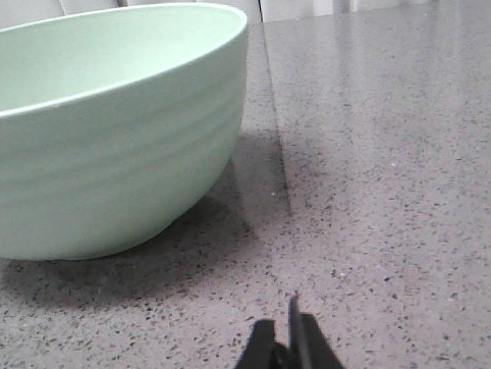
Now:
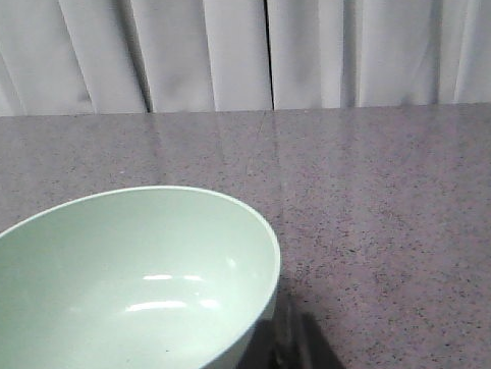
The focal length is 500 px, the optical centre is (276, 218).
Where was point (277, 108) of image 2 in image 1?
[266, 19]
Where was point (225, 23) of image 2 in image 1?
out of view
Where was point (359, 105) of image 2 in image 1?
[353, 10]
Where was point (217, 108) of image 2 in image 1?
hidden
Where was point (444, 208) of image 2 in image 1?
[450, 66]
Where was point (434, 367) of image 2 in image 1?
[444, 178]
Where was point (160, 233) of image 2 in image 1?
[121, 69]
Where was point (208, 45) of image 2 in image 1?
out of view
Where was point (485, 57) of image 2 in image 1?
out of view
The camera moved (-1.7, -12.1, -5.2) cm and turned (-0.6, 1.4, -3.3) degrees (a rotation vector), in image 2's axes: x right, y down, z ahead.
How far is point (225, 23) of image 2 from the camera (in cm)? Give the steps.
Same point in image 1: out of view, so can't triangulate
Estimated depth: about 69.8 cm
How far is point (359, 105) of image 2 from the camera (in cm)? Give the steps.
Same point in image 1: (353, 10)
Lens distortion: small
With the camera's turn undone = (353, 10) rotated by (0.6, -1.4, 3.3) degrees = (353, 9)
Shift in y = 9 - 105 = -96 px
Pixels from centre = 9 - 218 = -209 px
Depth = (focal length * move down - pixels from centre * move ahead) / shift = (500 * (-12.1) - (-209) * (-5.2)) / (-96) = (-6050 - 1086.8) / (-96) = -7136.8 / (-96) = 74.3 cm
